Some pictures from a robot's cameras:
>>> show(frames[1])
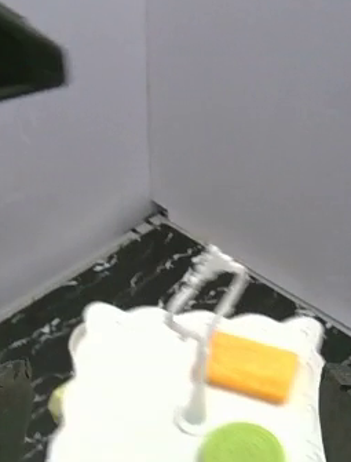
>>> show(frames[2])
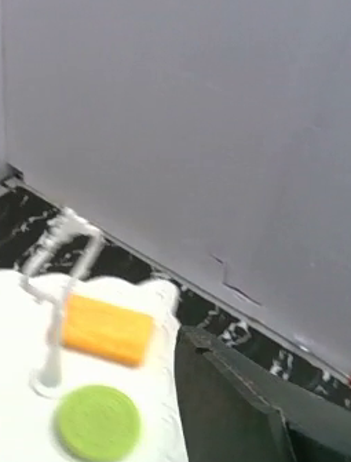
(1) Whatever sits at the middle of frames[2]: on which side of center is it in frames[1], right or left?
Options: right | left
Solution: right
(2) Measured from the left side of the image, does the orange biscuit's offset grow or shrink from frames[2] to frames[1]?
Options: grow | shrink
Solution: grow
